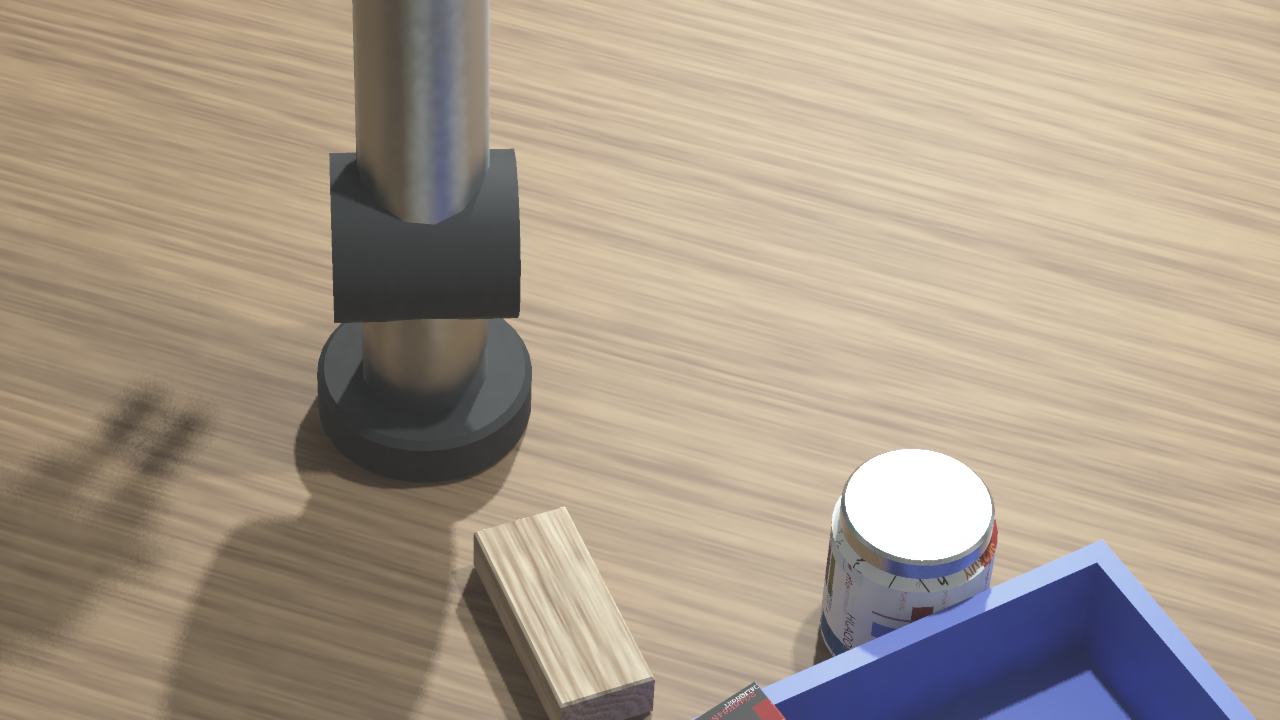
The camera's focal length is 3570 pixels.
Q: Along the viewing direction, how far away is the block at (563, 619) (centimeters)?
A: 194
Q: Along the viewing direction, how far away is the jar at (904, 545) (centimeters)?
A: 188
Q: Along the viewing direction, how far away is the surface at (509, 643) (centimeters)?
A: 197
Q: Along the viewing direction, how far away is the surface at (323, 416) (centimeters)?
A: 205
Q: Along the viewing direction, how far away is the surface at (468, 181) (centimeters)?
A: 193
